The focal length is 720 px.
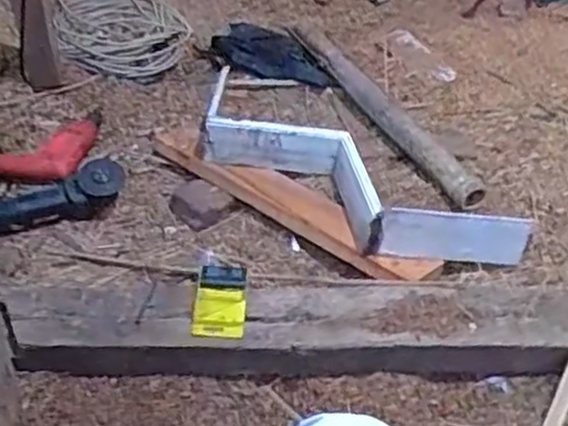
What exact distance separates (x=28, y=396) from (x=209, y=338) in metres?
0.26

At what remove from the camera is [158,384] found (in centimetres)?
101.6

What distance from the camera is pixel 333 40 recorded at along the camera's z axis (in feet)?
5.48

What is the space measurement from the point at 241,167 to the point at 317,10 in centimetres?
68.1

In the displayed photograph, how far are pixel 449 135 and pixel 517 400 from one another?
0.60 meters

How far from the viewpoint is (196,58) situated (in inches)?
63.42

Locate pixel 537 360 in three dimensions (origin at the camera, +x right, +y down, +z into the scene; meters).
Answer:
(0.367, 0.214, 1.040)

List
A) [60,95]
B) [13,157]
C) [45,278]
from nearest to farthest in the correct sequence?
[45,278] < [13,157] < [60,95]

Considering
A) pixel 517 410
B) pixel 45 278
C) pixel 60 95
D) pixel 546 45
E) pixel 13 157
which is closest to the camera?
pixel 517 410

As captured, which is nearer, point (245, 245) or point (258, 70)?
point (245, 245)

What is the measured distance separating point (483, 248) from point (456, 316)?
157 mm

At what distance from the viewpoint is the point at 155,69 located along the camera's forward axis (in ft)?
5.29

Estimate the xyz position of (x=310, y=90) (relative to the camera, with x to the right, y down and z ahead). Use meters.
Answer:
(0.059, -0.270, 1.584)

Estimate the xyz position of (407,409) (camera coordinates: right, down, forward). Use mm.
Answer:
(175, 279, 1021)

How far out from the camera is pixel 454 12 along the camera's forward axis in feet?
5.87

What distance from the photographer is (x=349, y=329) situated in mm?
1020

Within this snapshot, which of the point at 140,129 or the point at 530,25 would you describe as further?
the point at 530,25

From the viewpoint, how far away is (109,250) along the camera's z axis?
1228 mm

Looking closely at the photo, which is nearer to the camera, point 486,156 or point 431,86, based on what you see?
point 486,156

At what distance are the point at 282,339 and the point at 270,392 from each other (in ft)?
0.29

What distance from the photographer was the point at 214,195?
1302 millimetres

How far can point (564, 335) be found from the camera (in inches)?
40.38

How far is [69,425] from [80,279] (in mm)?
272
